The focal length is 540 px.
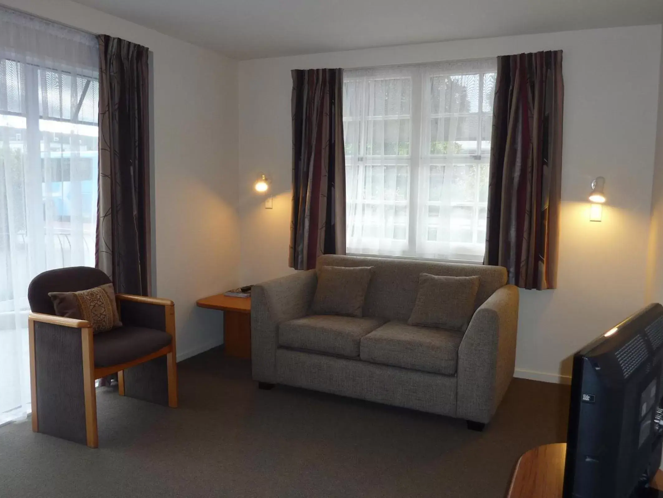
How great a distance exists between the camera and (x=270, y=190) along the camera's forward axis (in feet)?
16.3

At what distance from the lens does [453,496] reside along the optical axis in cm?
256

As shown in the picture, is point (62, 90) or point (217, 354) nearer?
point (62, 90)

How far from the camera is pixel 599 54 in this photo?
3773mm

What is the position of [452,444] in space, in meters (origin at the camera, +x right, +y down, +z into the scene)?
(0.69, 1.11, 3.07)

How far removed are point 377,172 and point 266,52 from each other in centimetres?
142

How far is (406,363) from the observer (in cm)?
336

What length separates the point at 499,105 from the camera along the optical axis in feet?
13.1

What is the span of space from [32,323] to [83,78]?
1626mm

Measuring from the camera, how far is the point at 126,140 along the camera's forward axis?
151 inches

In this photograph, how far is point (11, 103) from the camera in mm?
3185

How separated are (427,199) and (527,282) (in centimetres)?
100

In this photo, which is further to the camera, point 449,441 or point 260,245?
point 260,245

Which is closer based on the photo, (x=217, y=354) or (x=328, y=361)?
(x=328, y=361)

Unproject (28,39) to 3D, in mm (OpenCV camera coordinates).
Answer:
(-1799, -1238, 3248)

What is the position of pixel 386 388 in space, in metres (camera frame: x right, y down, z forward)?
(0.35, 0.88, 3.42)

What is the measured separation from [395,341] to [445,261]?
1151 millimetres

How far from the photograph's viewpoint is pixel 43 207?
3385 mm

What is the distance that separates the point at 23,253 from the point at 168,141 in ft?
4.64

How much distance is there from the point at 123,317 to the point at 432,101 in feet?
9.15

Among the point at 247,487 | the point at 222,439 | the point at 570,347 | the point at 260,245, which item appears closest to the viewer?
the point at 247,487

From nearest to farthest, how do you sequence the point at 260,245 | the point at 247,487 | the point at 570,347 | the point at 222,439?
the point at 247,487 → the point at 222,439 → the point at 570,347 → the point at 260,245

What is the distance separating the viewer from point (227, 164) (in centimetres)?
495
